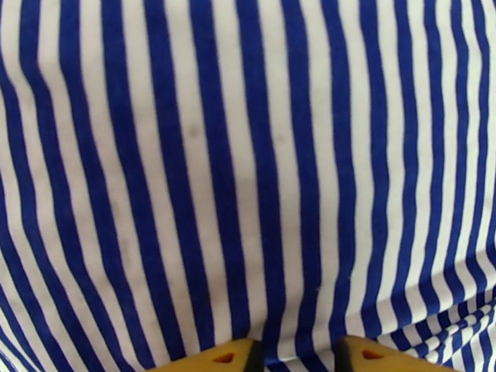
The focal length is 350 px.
Q1. How much space is there between your fingertips and the striped cloth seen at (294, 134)? Say it as you would aloud.
A1. Six centimetres

